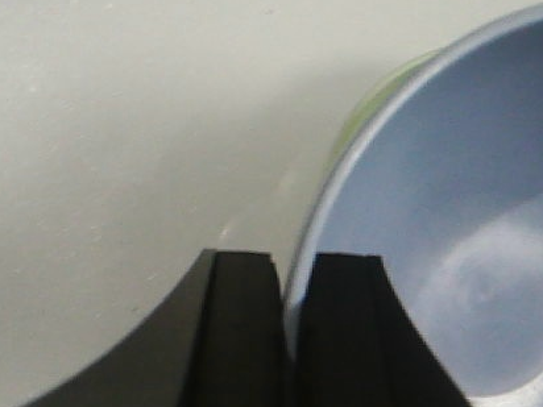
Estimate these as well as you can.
Tell me by how much the surface at 154,99 is farther from the camera than the surface at 522,128. I need it in cm. Answer: 13.7
Tell me by how much the surface at 472,78 is farther from the camera than the surface at 311,332. I need it in cm. Answer: 3.6
camera to the surface at 12,179 distance pls
I need it in cm. Answer: 26.8
How far is the surface at 100,99 from me, looking through this camera in cm? Answer: 27.7
